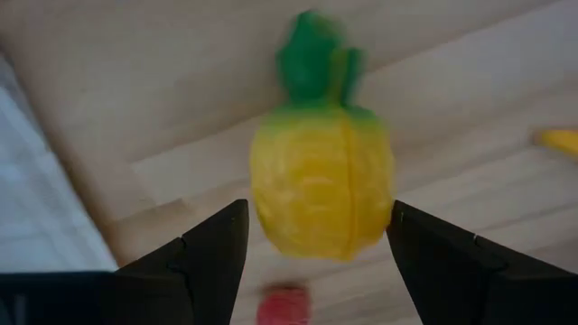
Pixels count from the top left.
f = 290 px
- i need the depth for the spot at pixel (219, 106)
Give it in inches. Tell me briefly.
- Along the camera's viewing axis, the spot at pixel (219, 106) is 4.5 inches out.
- i need the depth for the spot at pixel (341, 195)
Give it in inches. Tell me briefly.
- Along the camera's viewing axis, the spot at pixel (341, 195) is 3.3 inches out.
- i need the depth for the spot at pixel (302, 85)
Give it in inches. Tell me briefly.
- Along the camera's viewing axis, the spot at pixel (302, 85) is 3.8 inches out.
- i need the depth for the spot at pixel (124, 141)
Give it in inches. Tell me briefly.
- Along the camera's viewing axis, the spot at pixel (124, 141) is 4.7 inches out.
- i need the depth for the spot at pixel (100, 131)
Give it in inches. Tell me briefly.
- Along the camera's viewing axis, the spot at pixel (100, 131) is 4.6 inches out.
- i need the depth for the spot at pixel (330, 89)
Give it in inches. Tell me briefly.
- Along the camera's viewing axis, the spot at pixel (330, 89) is 3.8 inches out.
